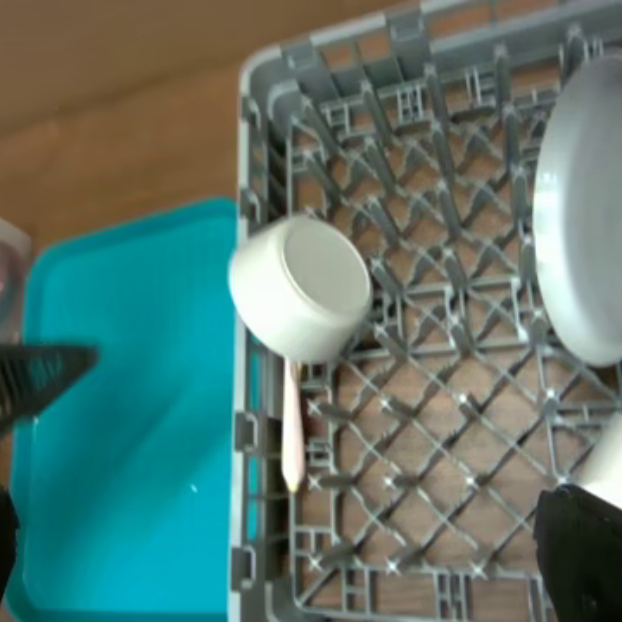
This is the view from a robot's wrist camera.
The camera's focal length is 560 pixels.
| the spoon at (292,424) approach-axis distance ahead of gripper | 30.6 cm |
| the spoon at (292,424) lateral side vs the fingertips | Right |
